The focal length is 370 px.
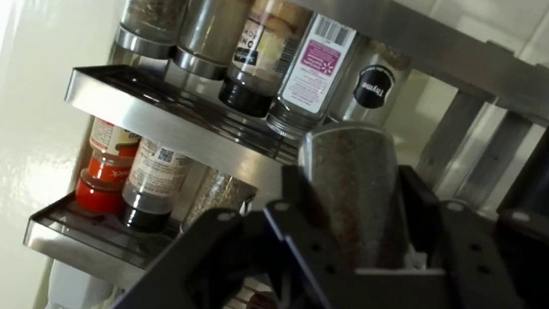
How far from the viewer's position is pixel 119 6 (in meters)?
0.306

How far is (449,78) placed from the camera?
254 millimetres

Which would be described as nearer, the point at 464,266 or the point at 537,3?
the point at 464,266

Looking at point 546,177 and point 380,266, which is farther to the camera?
point 546,177

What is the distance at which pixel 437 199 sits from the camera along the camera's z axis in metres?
0.131

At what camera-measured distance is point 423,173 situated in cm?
32.9

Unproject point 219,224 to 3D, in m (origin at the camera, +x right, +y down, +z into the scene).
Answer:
(-0.017, 0.021, 0.113)

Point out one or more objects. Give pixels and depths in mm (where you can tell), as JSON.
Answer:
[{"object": "glass jar", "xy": [349, 162]}, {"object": "metal shelf", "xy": [168, 129], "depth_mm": 259}]

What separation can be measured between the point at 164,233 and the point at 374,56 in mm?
242

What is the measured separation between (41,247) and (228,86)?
7.66 inches

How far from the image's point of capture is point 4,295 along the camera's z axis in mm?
401

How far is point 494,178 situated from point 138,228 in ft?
1.014

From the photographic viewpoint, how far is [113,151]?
11.91 inches

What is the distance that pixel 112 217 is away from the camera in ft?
1.114

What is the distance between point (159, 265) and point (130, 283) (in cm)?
23.1

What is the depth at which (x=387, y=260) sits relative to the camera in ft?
0.427

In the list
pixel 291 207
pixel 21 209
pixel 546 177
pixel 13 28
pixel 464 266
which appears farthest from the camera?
pixel 21 209

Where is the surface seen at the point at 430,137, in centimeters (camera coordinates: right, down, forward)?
(13.7, -1.5, 32.3)
